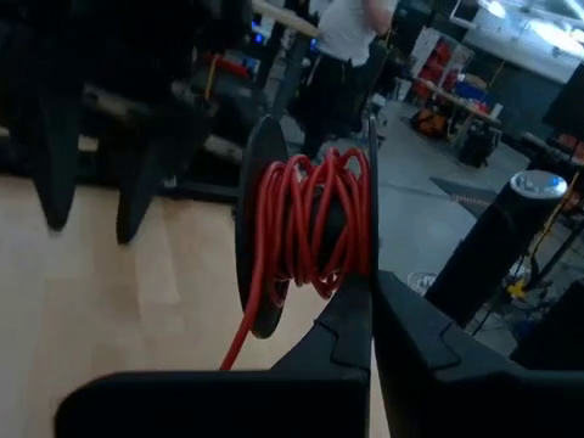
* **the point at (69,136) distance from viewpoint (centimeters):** 19
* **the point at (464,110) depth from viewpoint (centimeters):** 523
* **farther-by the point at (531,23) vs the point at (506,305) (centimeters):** 236
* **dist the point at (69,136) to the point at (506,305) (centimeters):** 263
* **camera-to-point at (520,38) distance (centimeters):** 477
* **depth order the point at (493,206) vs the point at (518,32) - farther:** point at (518,32)
